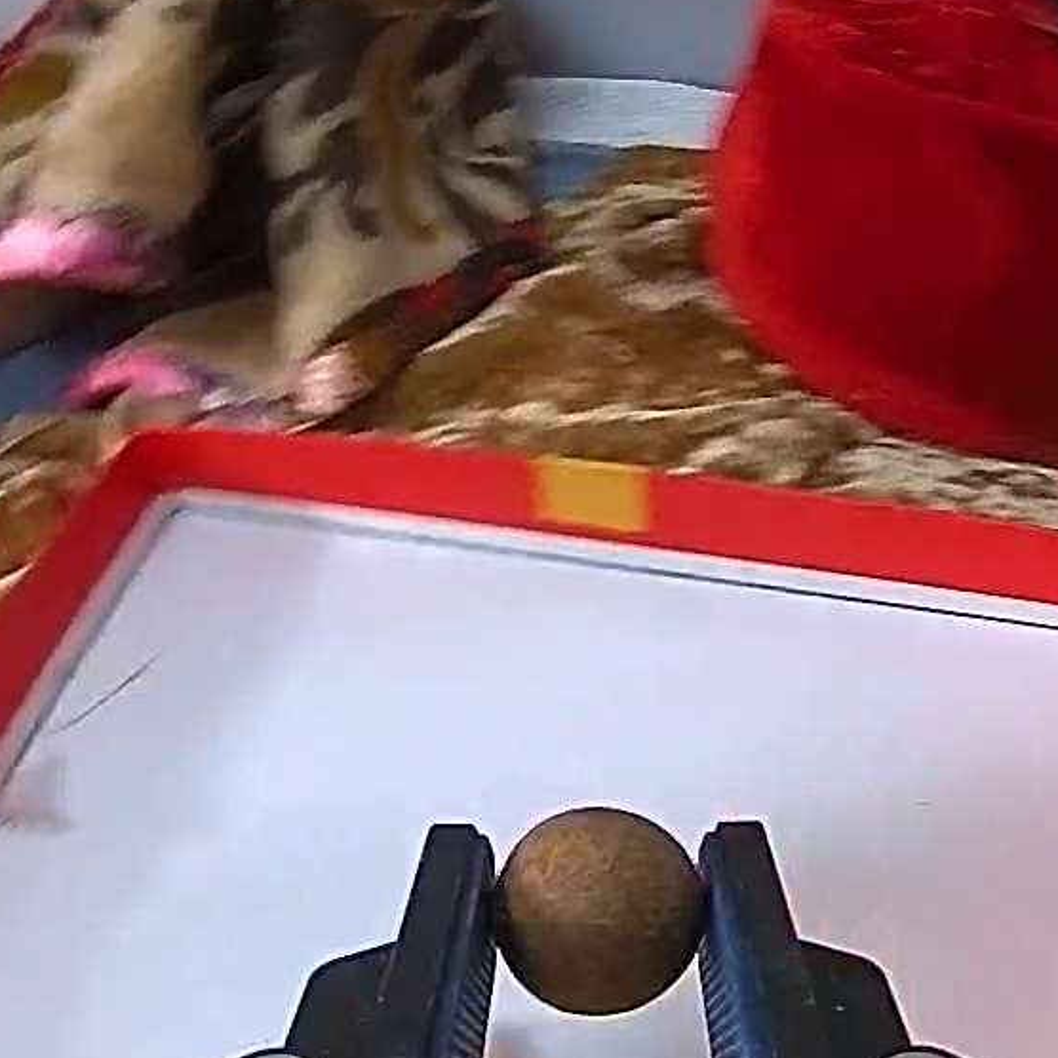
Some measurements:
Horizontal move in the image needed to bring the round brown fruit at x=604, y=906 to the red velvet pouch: right.
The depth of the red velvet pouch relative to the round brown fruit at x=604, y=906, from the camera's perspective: farther.
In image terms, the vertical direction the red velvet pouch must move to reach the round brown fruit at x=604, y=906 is down.
